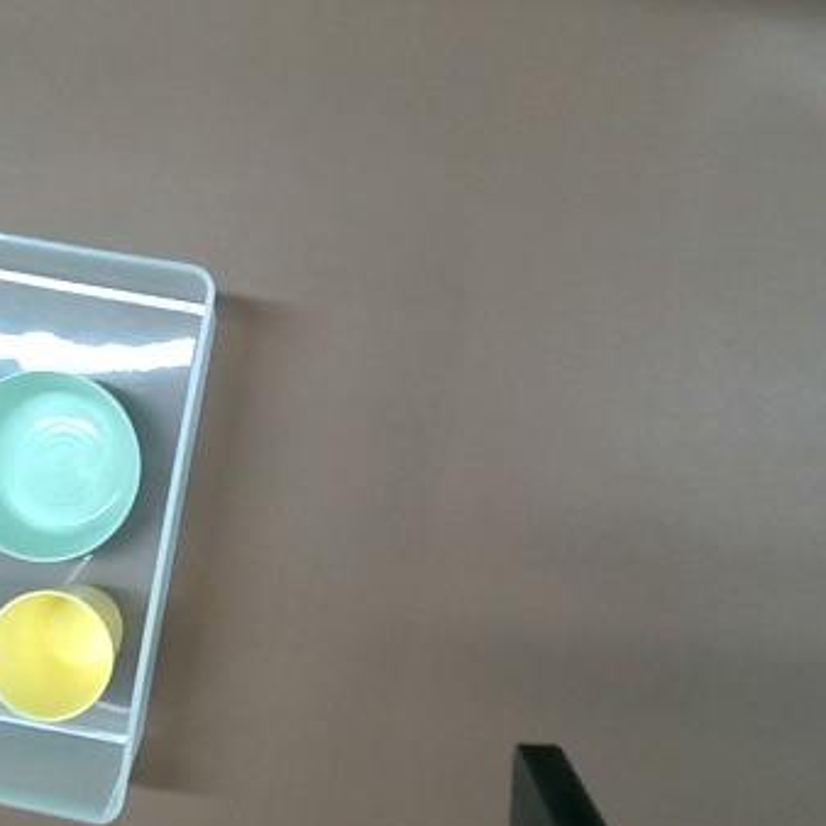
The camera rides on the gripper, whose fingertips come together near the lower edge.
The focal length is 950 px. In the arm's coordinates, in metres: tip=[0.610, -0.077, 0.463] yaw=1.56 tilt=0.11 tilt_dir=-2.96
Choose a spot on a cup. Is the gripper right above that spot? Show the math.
Cup: at (52, 646)
Spot straight below the gripper: (298, 549)
Gap right in the picture ≈ -0.151 m
Gap up in the picture ≈ -0.054 m
Picture right, in the arm's axes = (cos(yaw), sin(yaw)) = (cos(1.56), sin(1.56)) = (0.011, 1.000)
Picture up, in the arm's axes = (-sin(yaw), cos(yaw)) = (-1.000, 0.011)
Move = gap right × picture right + gap up × picture up = -0.151 × (0.011, 1.000) + (-0.054) × (-1.000, 0.011) = (0.052, -0.152) m
Goal = tip + move = (0.610, -0.077) + (0.052, -0.152) = (0.662, -0.229) m
Length of the move = √(0.052² + (-0.152)²) = 0.161 m
Lined up (within 0.02 m)? 0.161 ≥ 0.02, so no
